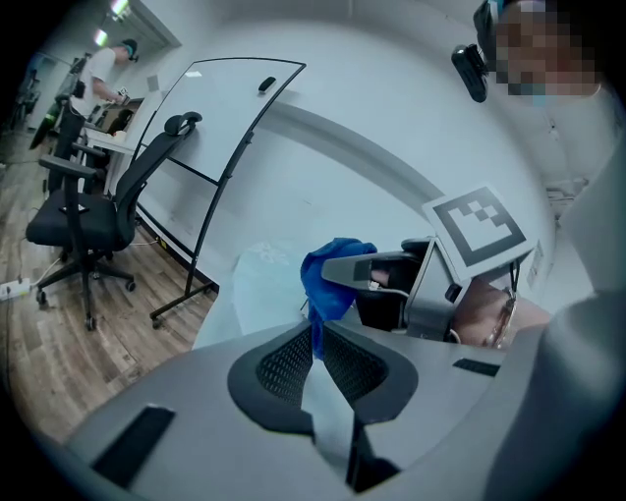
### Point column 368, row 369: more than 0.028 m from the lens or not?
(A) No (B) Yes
(B)

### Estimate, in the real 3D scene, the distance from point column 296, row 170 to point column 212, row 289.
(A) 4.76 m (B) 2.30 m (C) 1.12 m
(C)

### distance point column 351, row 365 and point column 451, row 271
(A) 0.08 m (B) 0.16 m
(A)

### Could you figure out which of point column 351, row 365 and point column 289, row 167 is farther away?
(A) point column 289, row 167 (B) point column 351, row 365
(A)

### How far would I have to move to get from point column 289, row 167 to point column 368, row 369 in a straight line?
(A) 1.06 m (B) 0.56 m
(A)

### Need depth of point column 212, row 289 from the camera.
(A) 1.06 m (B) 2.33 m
(A)

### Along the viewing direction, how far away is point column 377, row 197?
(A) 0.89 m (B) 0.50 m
(A)

